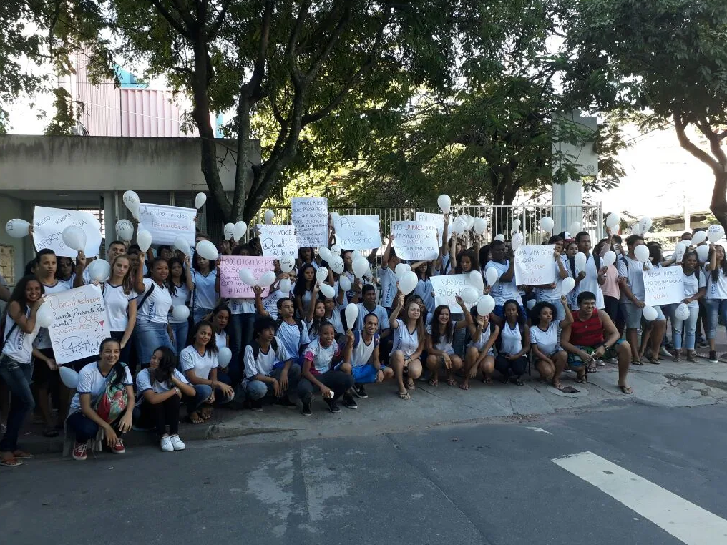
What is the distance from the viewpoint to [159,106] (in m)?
21.8

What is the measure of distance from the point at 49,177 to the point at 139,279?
611 centimetres

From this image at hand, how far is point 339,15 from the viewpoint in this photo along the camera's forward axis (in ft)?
32.7

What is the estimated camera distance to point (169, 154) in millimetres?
10985

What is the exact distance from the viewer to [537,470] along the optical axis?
4.74 m

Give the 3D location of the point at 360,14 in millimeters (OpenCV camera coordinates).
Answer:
(-53, -4289, 9906)

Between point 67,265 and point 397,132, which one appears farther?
point 397,132

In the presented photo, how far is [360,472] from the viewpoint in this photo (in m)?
4.77

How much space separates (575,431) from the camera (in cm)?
585

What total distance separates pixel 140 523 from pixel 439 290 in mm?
4443

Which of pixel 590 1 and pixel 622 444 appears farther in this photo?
pixel 590 1

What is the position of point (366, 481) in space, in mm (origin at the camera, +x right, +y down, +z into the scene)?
(25, 1601, 4559)

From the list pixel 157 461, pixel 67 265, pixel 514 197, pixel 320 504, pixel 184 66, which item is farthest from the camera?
pixel 514 197

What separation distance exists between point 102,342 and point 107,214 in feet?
21.7

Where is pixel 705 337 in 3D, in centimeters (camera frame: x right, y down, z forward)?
(554, 106, 965)

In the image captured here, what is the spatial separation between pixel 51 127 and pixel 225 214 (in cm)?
530

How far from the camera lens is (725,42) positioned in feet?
34.3

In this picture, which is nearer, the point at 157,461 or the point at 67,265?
the point at 157,461

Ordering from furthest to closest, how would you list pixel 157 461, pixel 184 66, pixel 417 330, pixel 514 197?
pixel 514 197, pixel 184 66, pixel 417 330, pixel 157 461

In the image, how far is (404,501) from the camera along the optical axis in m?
4.16

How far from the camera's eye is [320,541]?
3.60 meters

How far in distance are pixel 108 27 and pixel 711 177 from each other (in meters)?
29.9

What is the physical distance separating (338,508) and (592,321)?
475 cm
